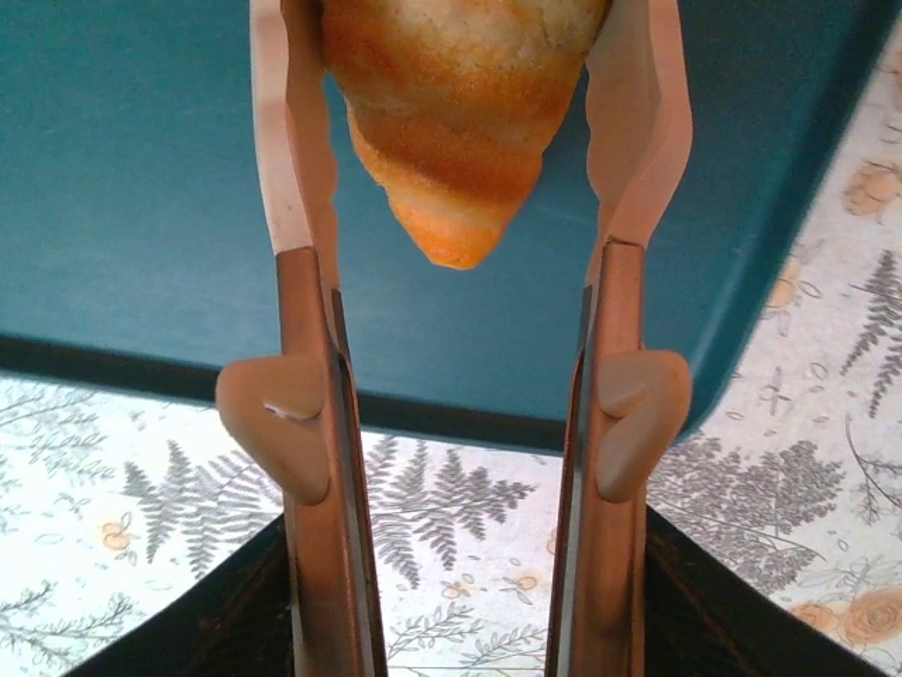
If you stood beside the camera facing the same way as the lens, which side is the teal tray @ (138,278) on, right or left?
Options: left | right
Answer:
left
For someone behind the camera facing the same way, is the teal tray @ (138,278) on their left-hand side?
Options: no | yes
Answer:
yes
